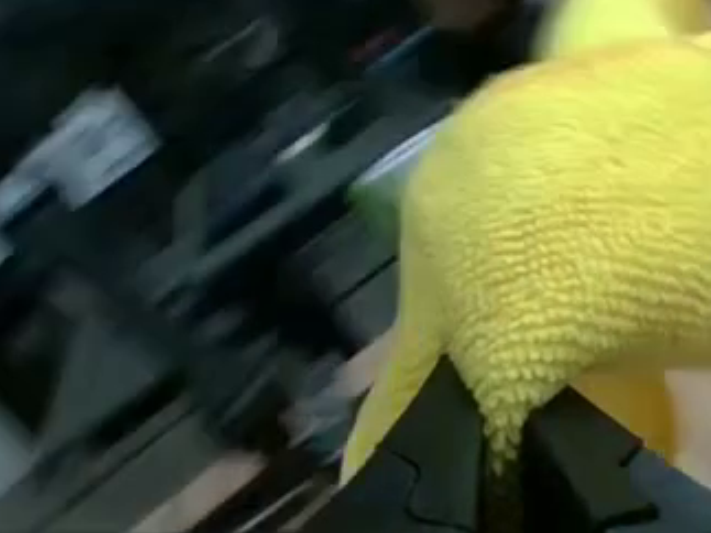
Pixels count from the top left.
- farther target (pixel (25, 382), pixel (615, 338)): Pixel (25, 382)
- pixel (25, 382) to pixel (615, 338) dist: 347.5 centimetres
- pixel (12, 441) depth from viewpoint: 321.2 centimetres
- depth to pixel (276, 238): 104.3 centimetres
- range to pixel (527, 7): 227.0 centimetres
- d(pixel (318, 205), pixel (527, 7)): 157.0 centimetres
